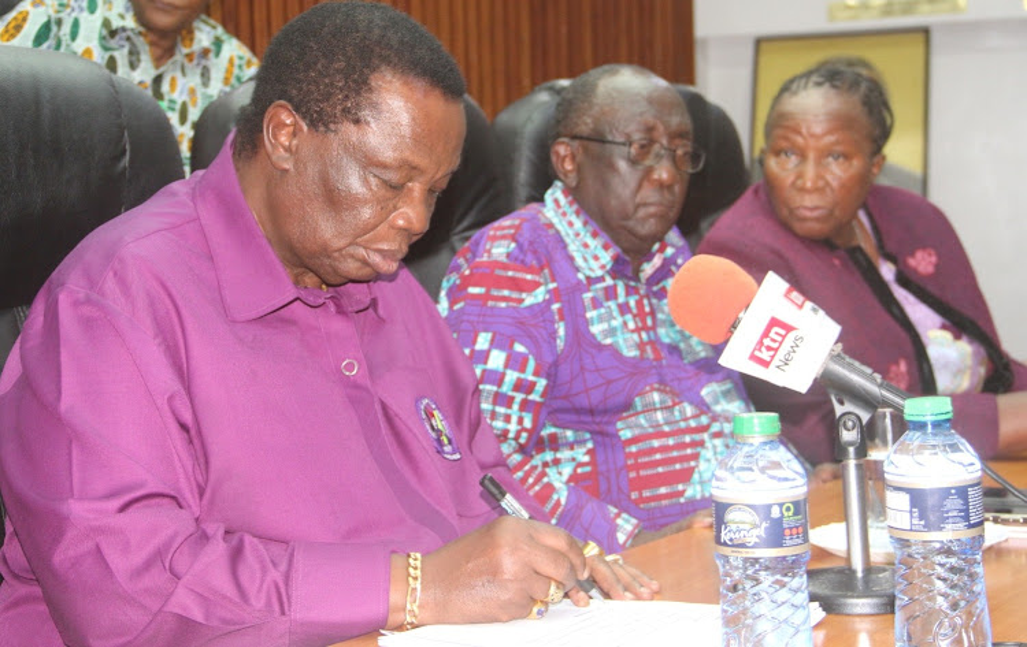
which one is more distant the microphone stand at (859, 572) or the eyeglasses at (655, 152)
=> The eyeglasses
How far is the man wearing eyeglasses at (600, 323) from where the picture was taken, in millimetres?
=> Around 2127 millimetres
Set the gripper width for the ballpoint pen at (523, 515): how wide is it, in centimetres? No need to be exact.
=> Around 1 centimetre
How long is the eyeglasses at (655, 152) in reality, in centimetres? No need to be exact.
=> Around 16 centimetres
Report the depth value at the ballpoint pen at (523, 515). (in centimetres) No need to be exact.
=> Around 154 centimetres
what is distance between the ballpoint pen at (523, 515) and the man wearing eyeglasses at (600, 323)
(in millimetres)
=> Around 609 millimetres
